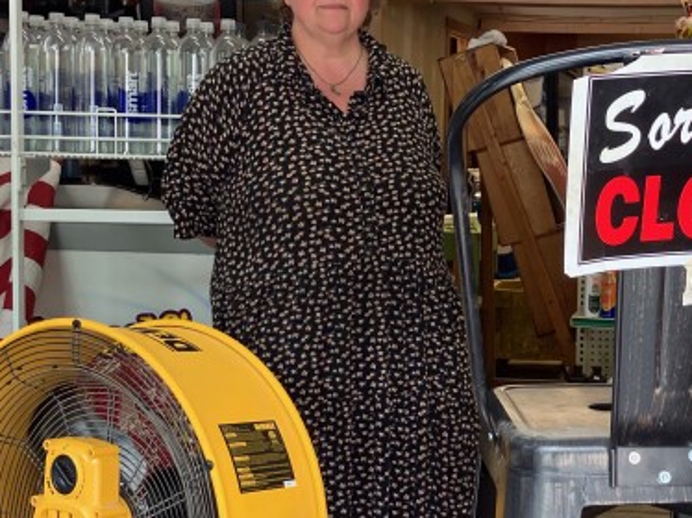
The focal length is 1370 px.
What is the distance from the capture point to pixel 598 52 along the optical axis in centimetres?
142

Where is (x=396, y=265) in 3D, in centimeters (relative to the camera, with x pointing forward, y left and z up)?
(289, -11, -1)

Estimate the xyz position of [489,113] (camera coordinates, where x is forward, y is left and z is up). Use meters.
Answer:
(6.60, -0.69, 0.70)

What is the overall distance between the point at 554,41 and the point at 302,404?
1234cm

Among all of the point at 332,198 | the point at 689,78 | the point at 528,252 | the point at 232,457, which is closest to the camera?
the point at 689,78

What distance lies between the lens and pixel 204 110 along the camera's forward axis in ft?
9.92

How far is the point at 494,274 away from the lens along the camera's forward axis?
7100 millimetres

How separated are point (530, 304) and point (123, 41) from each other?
3.65m

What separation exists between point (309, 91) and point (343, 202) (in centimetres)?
25

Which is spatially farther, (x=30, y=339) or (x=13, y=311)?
(x=13, y=311)

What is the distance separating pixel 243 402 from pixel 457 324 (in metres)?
0.81

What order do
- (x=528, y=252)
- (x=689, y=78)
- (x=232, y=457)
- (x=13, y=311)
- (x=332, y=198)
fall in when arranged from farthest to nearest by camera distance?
(x=528, y=252) → (x=13, y=311) → (x=332, y=198) → (x=232, y=457) → (x=689, y=78)

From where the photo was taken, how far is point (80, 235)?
12.8 ft

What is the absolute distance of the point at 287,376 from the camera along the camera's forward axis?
284 cm

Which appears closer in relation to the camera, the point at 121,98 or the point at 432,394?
the point at 432,394

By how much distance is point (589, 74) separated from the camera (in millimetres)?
1371

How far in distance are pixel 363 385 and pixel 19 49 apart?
1.26m

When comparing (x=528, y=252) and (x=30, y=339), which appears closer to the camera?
(x=30, y=339)

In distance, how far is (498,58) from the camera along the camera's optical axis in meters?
6.42

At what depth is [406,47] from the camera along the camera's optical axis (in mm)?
10508

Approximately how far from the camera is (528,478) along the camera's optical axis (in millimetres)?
1503

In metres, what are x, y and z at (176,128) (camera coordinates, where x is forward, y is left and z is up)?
(3.26, 0.39, 0.30)

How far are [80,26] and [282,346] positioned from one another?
1.24 metres
